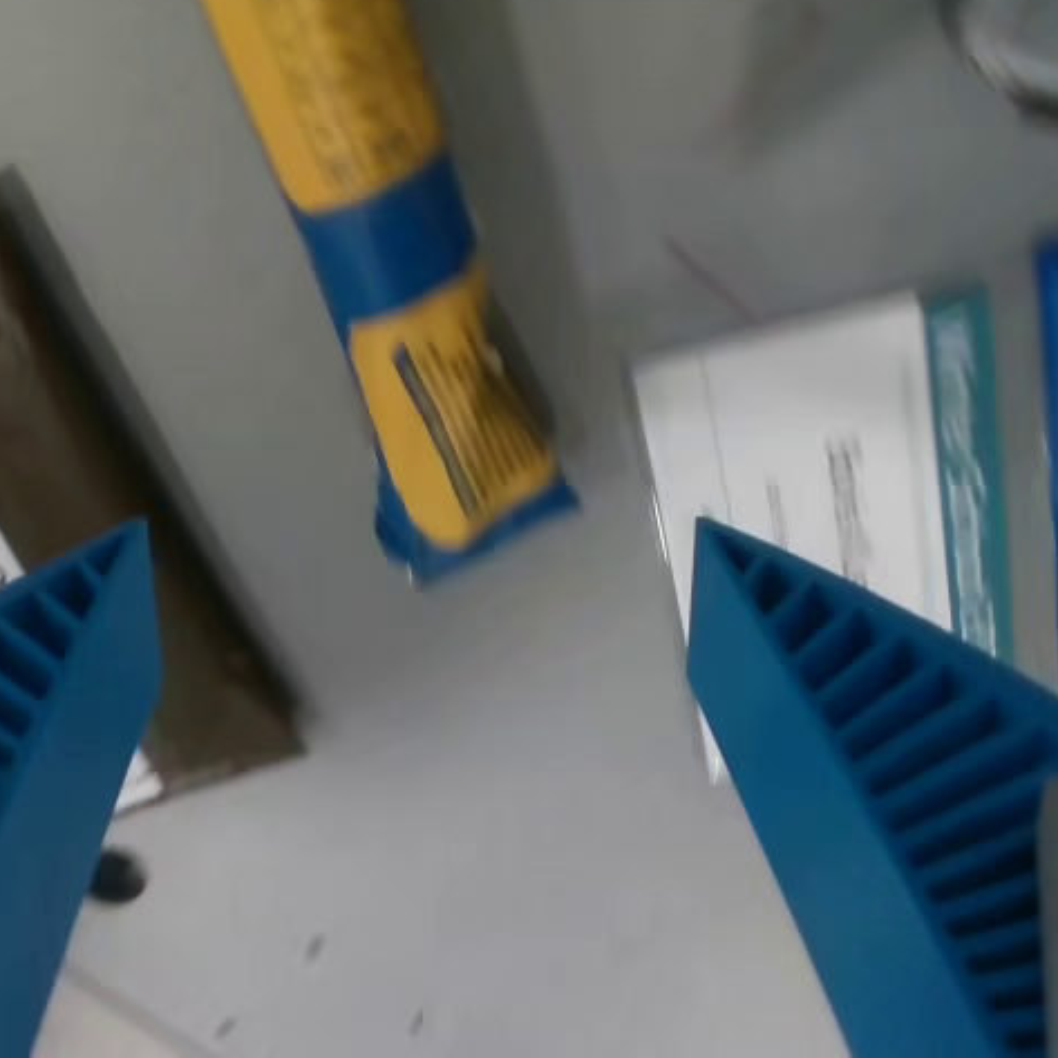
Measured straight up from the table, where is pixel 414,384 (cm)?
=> 3 cm
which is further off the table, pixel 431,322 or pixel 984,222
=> Pixel 431,322
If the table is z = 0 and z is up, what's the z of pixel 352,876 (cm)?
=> 0 cm
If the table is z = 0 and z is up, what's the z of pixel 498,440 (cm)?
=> 3 cm
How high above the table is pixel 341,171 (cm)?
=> 3 cm
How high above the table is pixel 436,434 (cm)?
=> 3 cm
